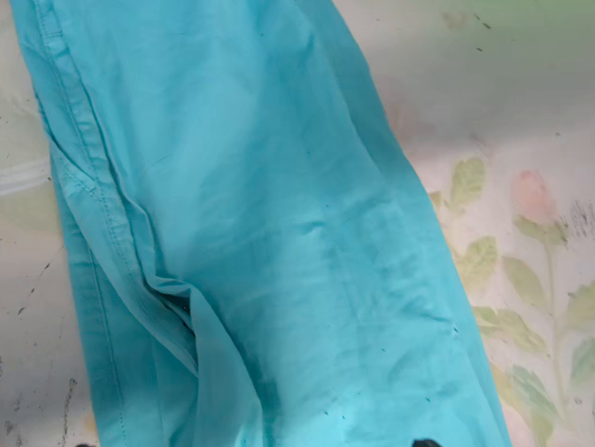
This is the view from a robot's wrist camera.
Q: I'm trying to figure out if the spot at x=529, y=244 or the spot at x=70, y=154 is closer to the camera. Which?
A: spot at x=70, y=154
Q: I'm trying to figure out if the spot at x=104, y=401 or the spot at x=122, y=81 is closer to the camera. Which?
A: spot at x=104, y=401
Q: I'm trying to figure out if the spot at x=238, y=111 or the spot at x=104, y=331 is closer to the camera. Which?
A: spot at x=104, y=331
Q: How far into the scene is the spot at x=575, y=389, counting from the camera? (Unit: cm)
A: 27.3
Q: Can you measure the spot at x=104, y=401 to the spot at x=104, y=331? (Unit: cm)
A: 3.9
